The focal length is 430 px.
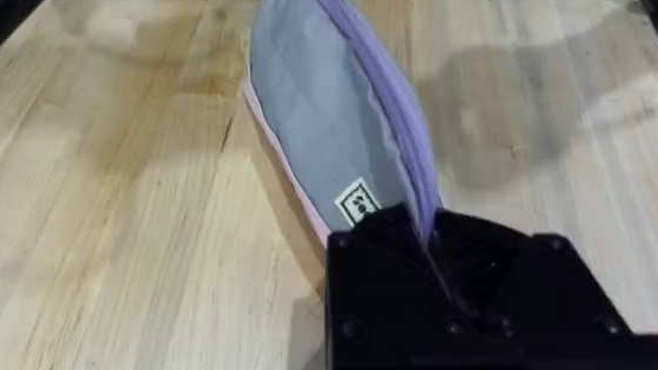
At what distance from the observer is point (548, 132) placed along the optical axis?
1.125 ft

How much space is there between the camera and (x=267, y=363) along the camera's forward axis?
23.1 cm

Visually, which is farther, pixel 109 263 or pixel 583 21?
pixel 583 21

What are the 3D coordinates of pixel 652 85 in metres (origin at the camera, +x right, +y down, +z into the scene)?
(0.284, -0.087, 0.387)

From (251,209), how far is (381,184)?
105 mm

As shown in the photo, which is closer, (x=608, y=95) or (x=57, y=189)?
(x=57, y=189)

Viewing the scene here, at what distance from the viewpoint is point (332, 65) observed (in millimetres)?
220

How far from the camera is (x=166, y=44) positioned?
342mm

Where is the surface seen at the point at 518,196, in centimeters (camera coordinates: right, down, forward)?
(13.3, 0.8, 30.7)

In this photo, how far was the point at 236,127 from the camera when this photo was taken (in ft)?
1.011

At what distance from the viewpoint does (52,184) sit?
26.8 cm

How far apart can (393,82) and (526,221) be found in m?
0.158

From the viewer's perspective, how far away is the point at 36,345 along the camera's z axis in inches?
8.69

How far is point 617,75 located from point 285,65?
0.321 meters

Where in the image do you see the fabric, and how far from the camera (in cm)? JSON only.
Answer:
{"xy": [320, 95], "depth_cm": 22.1}

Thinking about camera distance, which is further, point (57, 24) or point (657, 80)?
point (657, 80)

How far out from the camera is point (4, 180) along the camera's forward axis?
26.5 cm
